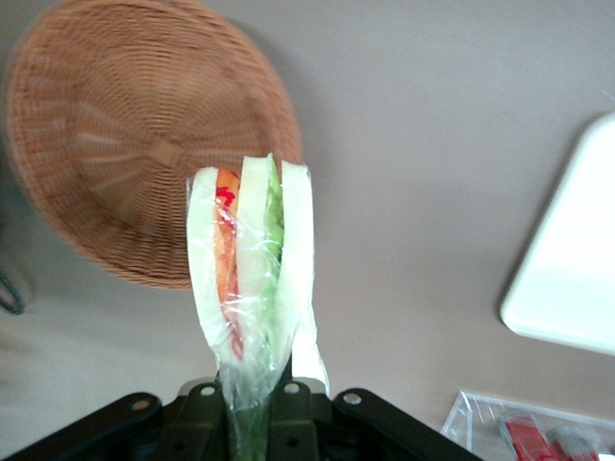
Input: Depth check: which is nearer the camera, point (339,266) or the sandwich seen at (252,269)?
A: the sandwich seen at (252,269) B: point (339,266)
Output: A
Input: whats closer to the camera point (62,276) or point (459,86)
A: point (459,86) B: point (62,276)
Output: A
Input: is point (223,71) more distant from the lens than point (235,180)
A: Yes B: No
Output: A
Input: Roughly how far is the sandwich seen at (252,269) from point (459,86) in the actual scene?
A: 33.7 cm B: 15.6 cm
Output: A
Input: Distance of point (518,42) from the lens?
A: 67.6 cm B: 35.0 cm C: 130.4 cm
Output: B
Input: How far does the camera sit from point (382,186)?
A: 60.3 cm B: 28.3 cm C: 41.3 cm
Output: C
